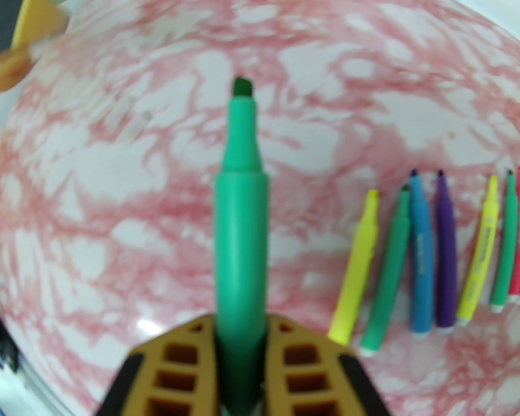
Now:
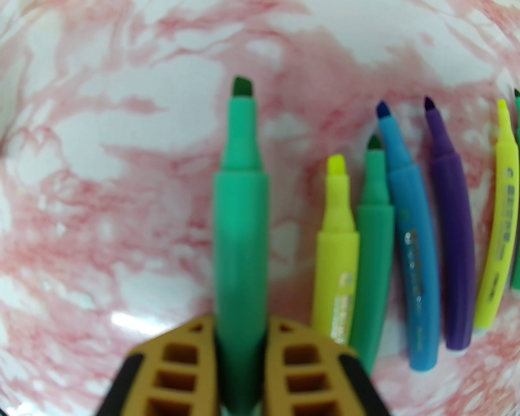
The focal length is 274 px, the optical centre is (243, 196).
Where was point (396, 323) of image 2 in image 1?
[404, 297]
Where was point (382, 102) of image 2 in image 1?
[415, 168]
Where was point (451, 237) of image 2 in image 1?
[442, 247]
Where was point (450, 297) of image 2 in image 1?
[440, 286]
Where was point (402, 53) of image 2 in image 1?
[433, 143]
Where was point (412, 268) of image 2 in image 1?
[417, 256]
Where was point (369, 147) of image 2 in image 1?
[402, 189]
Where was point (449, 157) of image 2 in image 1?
[445, 202]
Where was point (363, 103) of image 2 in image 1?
[405, 169]
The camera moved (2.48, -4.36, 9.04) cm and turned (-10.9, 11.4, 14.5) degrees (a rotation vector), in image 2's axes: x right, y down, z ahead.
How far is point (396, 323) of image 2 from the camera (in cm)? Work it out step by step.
Match in image 1: (404, 297)
Lens distortion: too large to triangulate
Depth by eye ≈ 9.3 cm
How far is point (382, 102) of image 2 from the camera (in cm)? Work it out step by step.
Match in image 1: (415, 168)
Lens distortion: too large to triangulate
Depth by eye ≈ 8.8 cm
